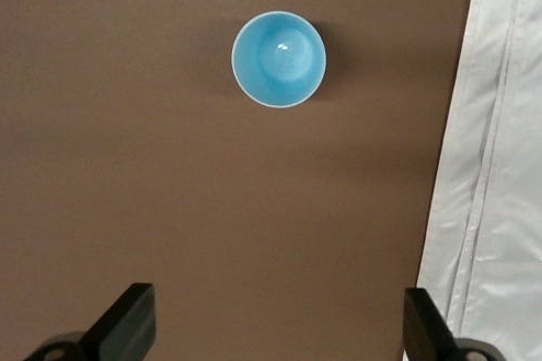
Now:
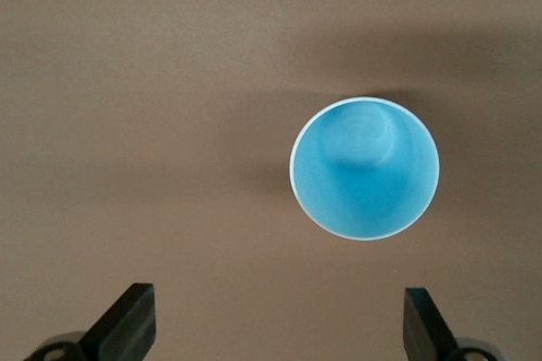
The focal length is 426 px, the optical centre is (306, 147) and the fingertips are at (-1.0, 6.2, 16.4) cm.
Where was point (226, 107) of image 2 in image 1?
[193, 30]
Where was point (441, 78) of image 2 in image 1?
[343, 14]
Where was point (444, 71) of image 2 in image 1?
[344, 9]
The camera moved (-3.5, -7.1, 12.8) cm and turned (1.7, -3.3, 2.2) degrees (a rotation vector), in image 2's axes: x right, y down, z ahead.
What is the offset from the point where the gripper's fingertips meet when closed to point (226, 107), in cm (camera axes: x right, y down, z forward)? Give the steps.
Same point in image 1: (193, 30)
Lens distortion: small
With the camera's turn undone = (193, 30) rotated by (-1.7, 3.3, -2.2) degrees = (216, 49)
Disparity in y = 49 − 107 = -58 px
Pixels from centre = 49 − 147 = -98 px
Depth = (focal length × move down − pixels from centre × move ahead) / disparity = (426 × (-7.1) − (-98) × 12.8) / (-58) = (-3024.6 − (-1254.4)) / (-58) = -1770.2 / (-58) = 30.5 cm
Right of the camera = (x − centre x) × depth / focal length = (226 − 306) × 30.5 / 426 = -5.7 cm
Down from the camera = (y − centre y) × depth / focal length = (107 − 147) × 30.5 / 426 = -2.9 cm
From the fingertips = (right, down, depth) − fingertips = (-5.7, -2.9, 30.5) − (-1.0, 6.2, 16.4) = (-4.7, -9.1, 14.1) cm
Would closing now pinch that exact spot? no
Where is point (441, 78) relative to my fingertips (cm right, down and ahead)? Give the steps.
Same point in image 1: (343, 14)
Lens distortion: small
With the camera's turn undone = (343, 14) rotated by (-1.7, 3.3, -2.2) degrees = (363, 25)
Disparity in x = 363 − 441 = -78 px
Pixels from centre = 363 − 306 = 57 px
Depth = (focal length × move right − pixels from centre × move ahead) / disparity = (426 × (-3.5) − 57 × 12.8) / (-78) = (-1491 − 729.6) / (-78) = -2220.6 / (-78) = 28.5 cm
Right of the camera = (x − centre x) × depth / focal length = (441 − 306) × 28.5 / 426 = 9.0 cm
Down from the camera = (y − centre y) × depth / focal length = (78 − 147) × 28.5 / 426 = -4.6 cm
From the fingertips = (right, down, depth) − fingertips = (9.0, -4.6, 28.5) − (-1.0, 6.2, 16.4) = (10.0, -10.8, 12.1) cm
Would closing now pinch that exact spot? no
